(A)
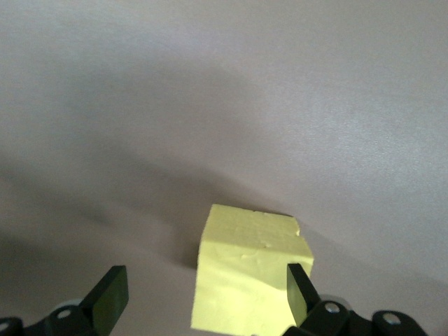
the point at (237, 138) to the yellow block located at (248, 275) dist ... 91 millimetres.
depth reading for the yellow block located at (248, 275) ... 144 millimetres.
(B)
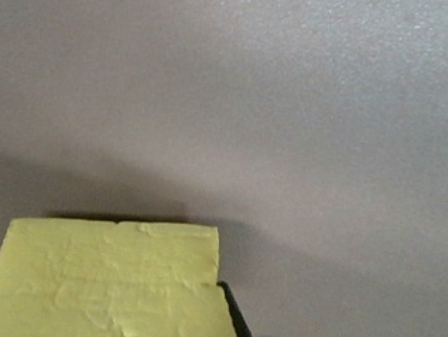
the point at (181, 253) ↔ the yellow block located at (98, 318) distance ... 33 millimetres.
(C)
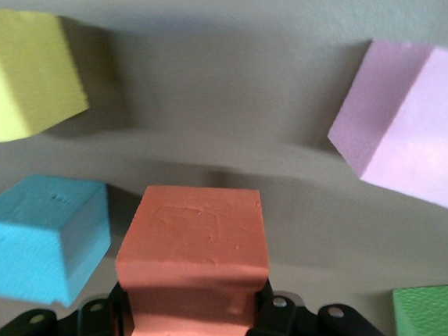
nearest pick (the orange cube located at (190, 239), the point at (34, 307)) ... The orange cube located at (190, 239).
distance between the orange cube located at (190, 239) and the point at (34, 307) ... 248 millimetres.
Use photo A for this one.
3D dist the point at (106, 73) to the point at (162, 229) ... 120 millimetres.
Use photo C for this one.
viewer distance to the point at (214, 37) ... 170 millimetres.
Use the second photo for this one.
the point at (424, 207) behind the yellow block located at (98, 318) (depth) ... 64 millimetres.
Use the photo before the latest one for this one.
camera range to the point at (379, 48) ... 164 millimetres.
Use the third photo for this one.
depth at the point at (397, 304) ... 230 millimetres.
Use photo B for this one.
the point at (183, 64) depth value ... 158 millimetres.
